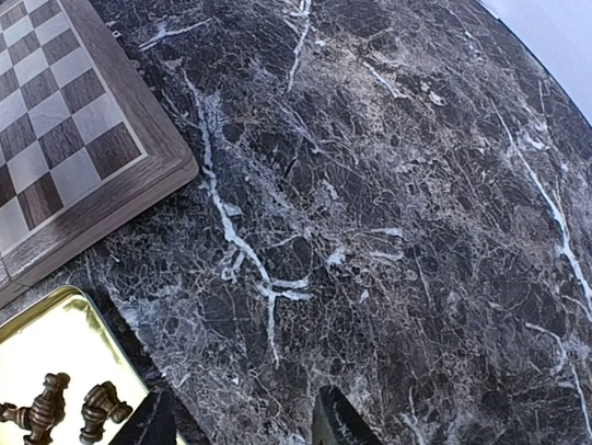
the gold tray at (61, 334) horizontal offset from tool tip = Left by 5 inches.
measured fingertip distance to the board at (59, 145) = 8 inches.
end effector approach offset of the gold tray = 4 inches.
